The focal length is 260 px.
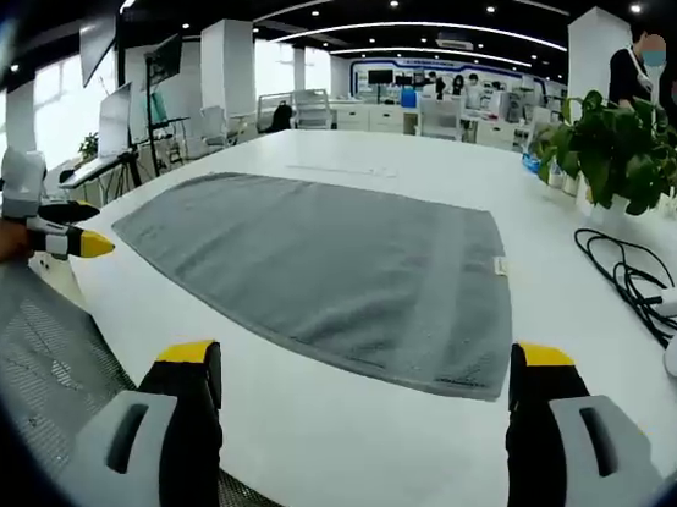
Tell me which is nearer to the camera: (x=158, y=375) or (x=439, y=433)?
(x=158, y=375)

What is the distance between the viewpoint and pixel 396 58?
5109 mm

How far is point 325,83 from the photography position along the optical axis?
5708 millimetres

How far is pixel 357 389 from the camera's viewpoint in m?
0.177

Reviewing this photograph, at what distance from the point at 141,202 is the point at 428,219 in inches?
26.80

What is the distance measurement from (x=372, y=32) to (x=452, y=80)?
235.6cm

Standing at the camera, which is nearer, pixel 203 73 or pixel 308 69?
pixel 203 73

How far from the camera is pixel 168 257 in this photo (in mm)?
325

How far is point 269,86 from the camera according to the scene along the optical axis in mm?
4891

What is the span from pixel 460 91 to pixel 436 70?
0.934 metres

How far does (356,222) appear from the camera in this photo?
0.385 meters

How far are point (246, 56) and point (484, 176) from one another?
499.7cm

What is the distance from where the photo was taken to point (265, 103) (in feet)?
9.004

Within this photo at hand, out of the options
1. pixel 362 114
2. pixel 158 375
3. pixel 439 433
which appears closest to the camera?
pixel 158 375

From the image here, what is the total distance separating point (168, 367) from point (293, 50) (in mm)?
7358

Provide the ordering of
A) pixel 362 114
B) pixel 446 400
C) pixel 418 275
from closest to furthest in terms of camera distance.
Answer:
1. pixel 446 400
2. pixel 418 275
3. pixel 362 114

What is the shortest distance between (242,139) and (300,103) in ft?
3.281

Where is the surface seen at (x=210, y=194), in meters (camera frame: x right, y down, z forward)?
(-0.286, -0.124, 0.515)

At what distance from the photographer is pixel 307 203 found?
1.472 ft

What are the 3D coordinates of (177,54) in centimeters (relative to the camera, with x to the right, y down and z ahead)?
(-121.6, -138.6, 117.2)

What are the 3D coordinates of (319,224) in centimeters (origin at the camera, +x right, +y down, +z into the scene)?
(-2.8, -4.4, 38.6)

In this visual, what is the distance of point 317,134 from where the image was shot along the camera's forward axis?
3.502 ft

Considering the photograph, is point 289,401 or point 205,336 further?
point 205,336
